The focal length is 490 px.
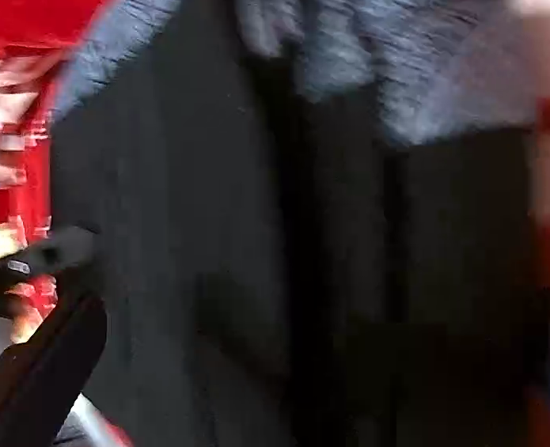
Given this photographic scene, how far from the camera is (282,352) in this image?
0.13 m

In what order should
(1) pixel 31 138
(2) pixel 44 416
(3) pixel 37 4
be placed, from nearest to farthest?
1. (2) pixel 44 416
2. (3) pixel 37 4
3. (1) pixel 31 138

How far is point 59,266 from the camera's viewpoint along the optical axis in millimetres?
237

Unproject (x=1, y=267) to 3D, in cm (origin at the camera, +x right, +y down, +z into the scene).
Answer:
(-14.1, 2.7, 22.3)

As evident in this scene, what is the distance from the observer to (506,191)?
0.10m

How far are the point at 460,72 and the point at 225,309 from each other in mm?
92

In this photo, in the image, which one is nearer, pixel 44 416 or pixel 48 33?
pixel 44 416

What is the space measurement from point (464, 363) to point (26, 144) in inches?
27.86

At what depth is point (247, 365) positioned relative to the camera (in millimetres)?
139

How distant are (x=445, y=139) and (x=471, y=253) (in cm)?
2.6

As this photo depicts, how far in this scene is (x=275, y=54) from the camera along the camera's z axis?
0.402 ft

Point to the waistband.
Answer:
(399, 24)

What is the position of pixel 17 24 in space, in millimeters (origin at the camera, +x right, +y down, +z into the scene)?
(-203, -145, 315)

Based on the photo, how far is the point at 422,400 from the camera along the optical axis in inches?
4.32

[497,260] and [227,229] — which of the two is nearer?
[497,260]

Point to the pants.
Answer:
[241,246]

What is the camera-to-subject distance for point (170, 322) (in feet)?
0.55

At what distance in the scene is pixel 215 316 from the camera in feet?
0.48

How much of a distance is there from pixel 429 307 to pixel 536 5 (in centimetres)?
8.0
